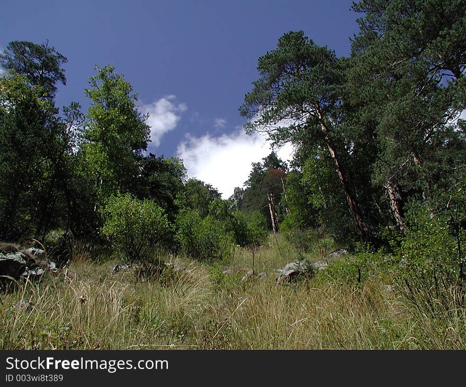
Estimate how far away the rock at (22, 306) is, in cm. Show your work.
Edge pixels: (9, 306), (34, 306)
Actual span ~ 31.1 cm
Apparent span = 34 - 9 = 25 px
Focal length ~ 220 px
Distance from the camera = focal length * actual span / apparent span = 220 * 31.1 / 25 = 273.7 cm
